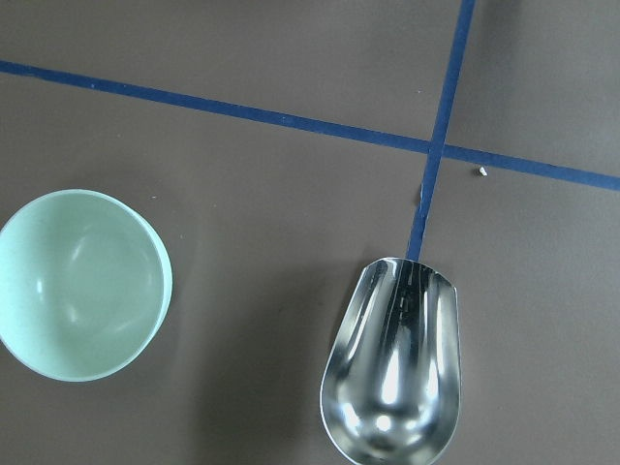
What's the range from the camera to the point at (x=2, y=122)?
38.2cm
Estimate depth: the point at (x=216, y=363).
36.4cm
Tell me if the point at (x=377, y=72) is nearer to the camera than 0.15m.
no
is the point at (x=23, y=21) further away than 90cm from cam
no
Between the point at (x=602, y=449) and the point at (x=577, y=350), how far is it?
7.7cm
